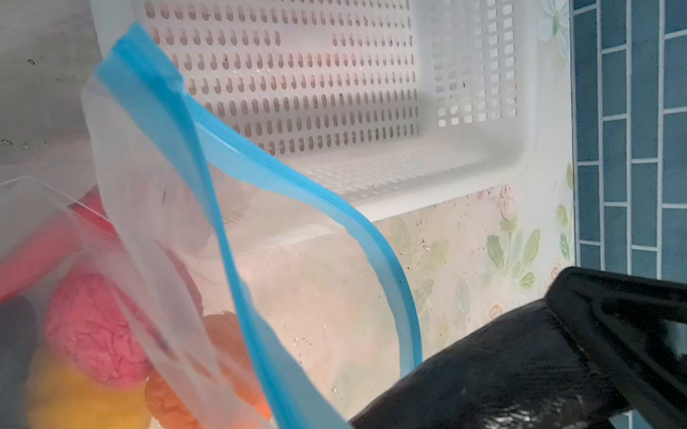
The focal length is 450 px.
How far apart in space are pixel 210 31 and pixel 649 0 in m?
0.614

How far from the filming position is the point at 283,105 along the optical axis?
37.9 cm

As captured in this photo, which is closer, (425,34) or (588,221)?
(425,34)

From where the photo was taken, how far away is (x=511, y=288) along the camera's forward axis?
0.600 meters

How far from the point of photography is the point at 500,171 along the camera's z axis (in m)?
0.402

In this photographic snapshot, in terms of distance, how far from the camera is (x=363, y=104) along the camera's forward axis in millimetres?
432

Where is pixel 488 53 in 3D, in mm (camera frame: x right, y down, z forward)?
(134, -137, 425)

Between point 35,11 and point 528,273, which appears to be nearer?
point 35,11

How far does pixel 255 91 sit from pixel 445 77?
0.674 feet

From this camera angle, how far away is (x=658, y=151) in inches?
25.87

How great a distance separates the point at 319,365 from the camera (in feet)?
1.355

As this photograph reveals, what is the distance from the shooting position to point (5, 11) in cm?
26.9

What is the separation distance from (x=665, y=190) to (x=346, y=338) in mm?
537

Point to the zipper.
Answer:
(209,187)

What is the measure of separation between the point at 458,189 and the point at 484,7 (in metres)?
0.167

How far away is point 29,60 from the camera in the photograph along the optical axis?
0.905 feet

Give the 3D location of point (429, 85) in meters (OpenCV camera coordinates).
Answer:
(0.089, -0.124, 0.480)
